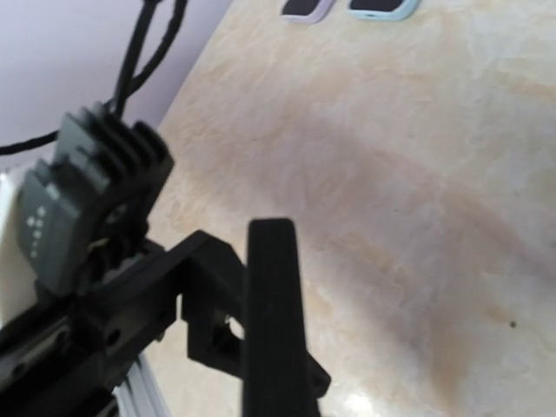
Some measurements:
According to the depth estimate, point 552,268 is 19.9 cm from the camera.
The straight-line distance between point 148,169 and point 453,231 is 19.8 cm.
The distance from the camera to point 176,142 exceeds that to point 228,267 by 39.3 cm.
